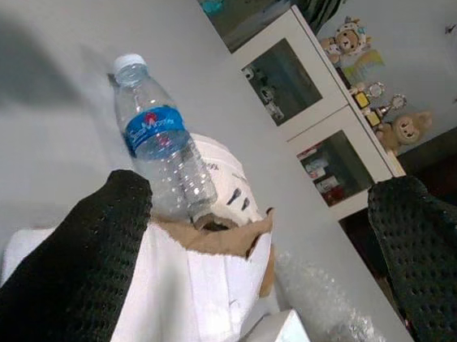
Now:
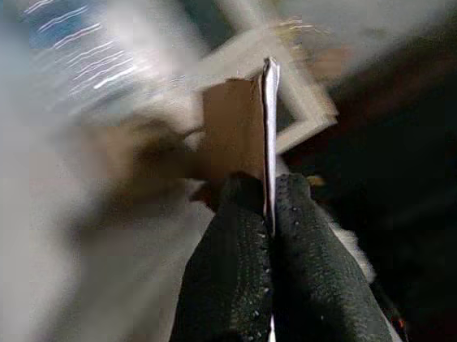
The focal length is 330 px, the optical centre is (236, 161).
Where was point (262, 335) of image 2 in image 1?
on the gripper
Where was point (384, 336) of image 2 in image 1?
on the gripper
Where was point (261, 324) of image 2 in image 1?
on the gripper
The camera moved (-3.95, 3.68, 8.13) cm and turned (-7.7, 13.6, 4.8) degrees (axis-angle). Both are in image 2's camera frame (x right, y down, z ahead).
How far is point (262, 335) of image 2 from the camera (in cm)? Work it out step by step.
Same point in image 1: it moves with the camera, so can't triangulate
Depth ≈ 5.6 cm
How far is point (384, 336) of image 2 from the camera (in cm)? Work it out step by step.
Same point in image 1: it moves with the camera, so can't triangulate
Depth ≈ 5.6 cm
